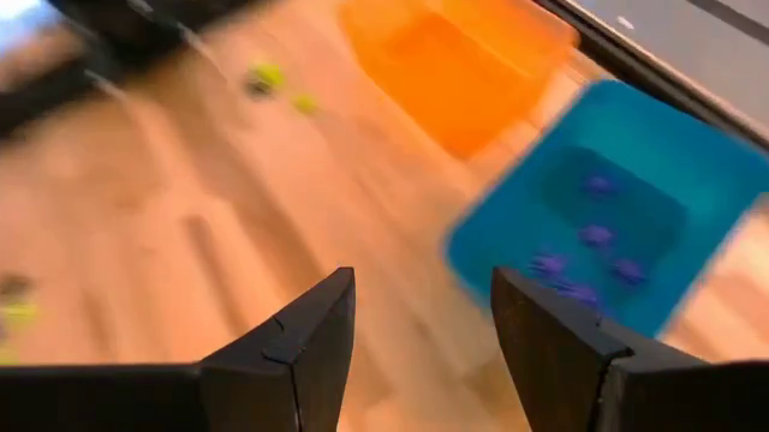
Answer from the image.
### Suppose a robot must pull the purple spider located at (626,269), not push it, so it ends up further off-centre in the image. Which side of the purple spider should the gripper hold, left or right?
right

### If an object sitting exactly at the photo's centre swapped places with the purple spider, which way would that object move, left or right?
right

